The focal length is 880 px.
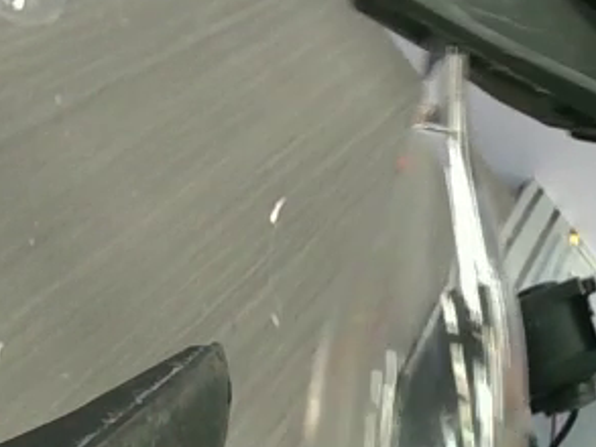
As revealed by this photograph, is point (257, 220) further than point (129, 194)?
Yes

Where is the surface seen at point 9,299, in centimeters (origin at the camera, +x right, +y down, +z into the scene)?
(-14.9, 4.1, 50.0)

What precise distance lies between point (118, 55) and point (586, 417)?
0.510 meters

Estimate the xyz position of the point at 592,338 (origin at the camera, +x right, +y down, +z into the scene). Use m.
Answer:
(0.198, 0.077, 0.566)

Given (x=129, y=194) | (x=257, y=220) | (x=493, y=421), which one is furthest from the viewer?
(x=257, y=220)

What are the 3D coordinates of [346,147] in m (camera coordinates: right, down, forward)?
(0.043, -0.063, 0.740)

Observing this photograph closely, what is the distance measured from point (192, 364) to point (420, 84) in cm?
74.9

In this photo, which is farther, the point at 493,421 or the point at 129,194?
the point at 129,194

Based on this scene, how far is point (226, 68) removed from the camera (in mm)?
692

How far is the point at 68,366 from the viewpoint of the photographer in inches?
19.73

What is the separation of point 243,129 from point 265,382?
19.9 cm

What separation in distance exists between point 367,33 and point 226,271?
1.115 feet

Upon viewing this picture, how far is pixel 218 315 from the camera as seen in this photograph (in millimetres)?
579

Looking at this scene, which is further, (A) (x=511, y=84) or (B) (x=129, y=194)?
(B) (x=129, y=194)

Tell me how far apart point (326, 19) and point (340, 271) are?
0.858 feet

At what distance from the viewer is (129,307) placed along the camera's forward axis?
541mm

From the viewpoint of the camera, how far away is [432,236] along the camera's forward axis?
19.7 centimetres

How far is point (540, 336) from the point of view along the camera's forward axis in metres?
0.577

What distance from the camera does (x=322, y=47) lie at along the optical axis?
2.564ft

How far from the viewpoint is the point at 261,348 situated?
58.8 centimetres

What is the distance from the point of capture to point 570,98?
8.16 inches

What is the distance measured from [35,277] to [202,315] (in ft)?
0.343

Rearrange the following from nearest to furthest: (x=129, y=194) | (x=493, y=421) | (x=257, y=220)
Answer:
(x=493, y=421), (x=129, y=194), (x=257, y=220)
